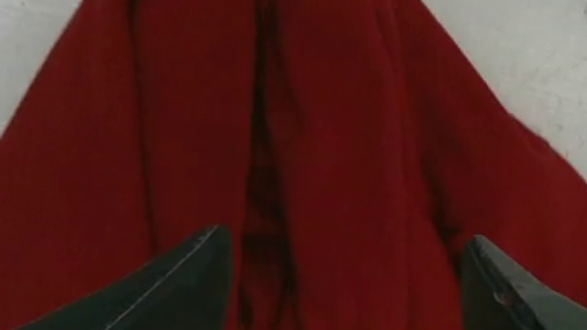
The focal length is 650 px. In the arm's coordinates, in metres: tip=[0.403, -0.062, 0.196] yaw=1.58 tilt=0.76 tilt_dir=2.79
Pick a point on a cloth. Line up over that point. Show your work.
Cloth: pixel (245, 76)
Where the gripper would land: (254, 154)
Error right in the image ≈ -0.004 m
Error up in the image ≈ 0.034 m
Image right, in the arm's axes = (cos(yaw), sin(yaw)) = (cos(1.58), sin(1.58)) = (-0.009, 1.000)
Image up, in the arm's axes = (-sin(yaw), cos(yaw)) = (-1.000, -0.009)
Move = error right × image right + error up × image up = -0.004 × (-0.009, 1.000) + 0.034 × (-1.000, -0.009) = (-0.034, -0.004) m
Goal = tip + move = (0.403, -0.062) + (-0.034, -0.004) = (0.369, -0.066) m
Length of the move = √((-0.034)² + (-0.004)²) = 0.034 m
Already lined up (within 0.02 m)? 0.034 ≥ 0.02, so no
